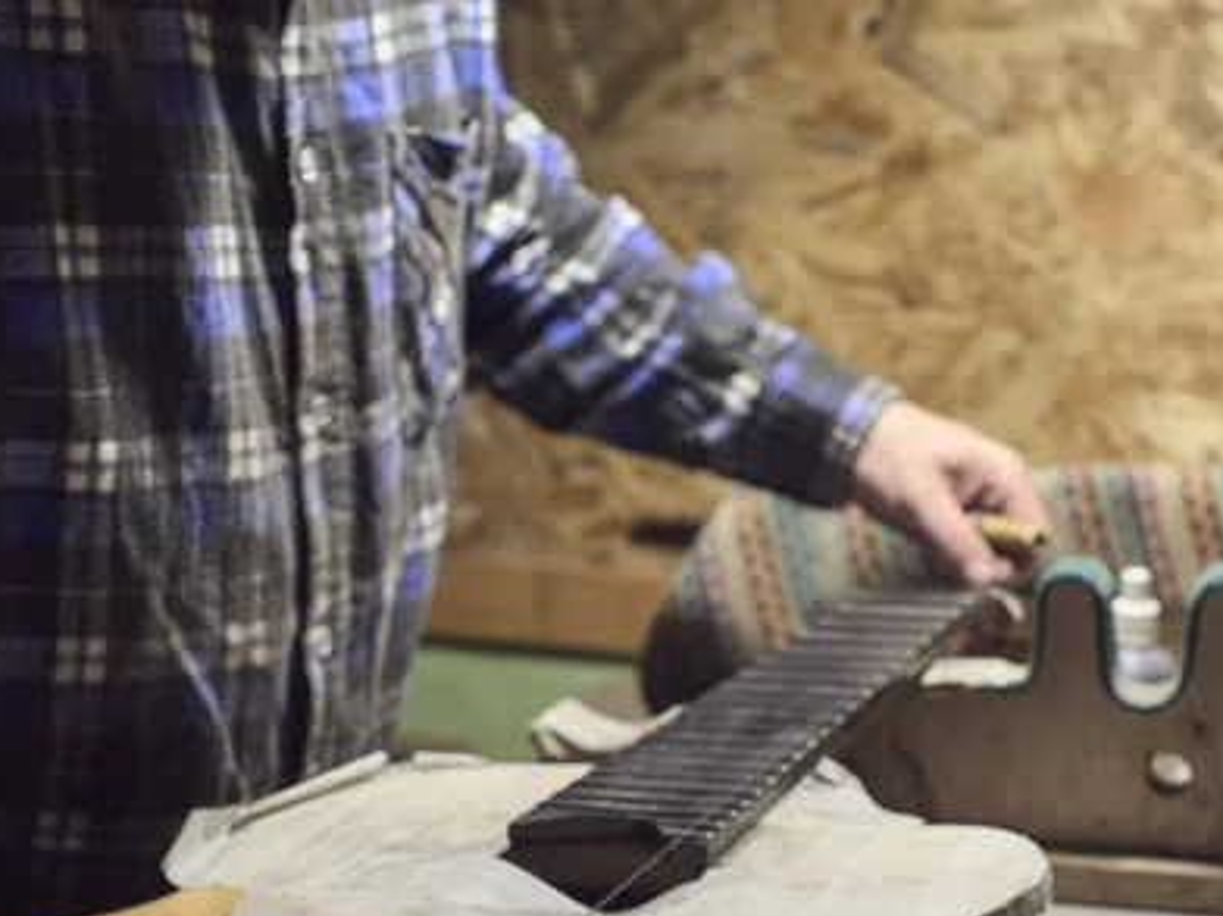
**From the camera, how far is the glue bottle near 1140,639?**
It's about 190.9 centimeters away.

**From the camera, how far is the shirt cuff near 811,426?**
It's about 192.1 centimeters away.

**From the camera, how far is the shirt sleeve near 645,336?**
It's about 193.4 centimeters away.

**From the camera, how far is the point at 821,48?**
It's about 274.9 centimeters away.

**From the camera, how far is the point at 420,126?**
It's about 179.3 centimeters away.

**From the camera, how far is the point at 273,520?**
It's about 171.4 centimeters away.

